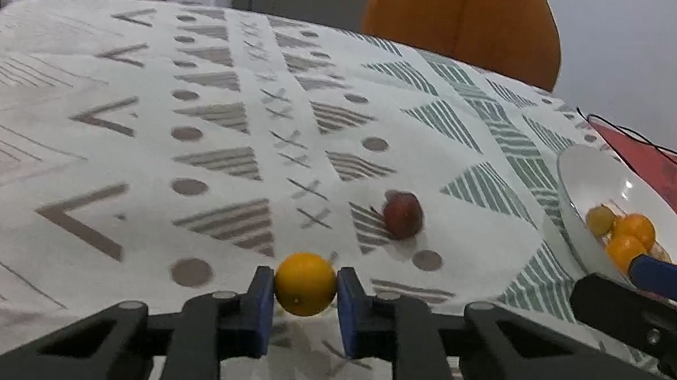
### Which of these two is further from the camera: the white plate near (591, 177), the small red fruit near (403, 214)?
The white plate

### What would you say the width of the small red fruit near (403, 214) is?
23 mm

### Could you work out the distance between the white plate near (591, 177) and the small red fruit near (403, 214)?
224 mm

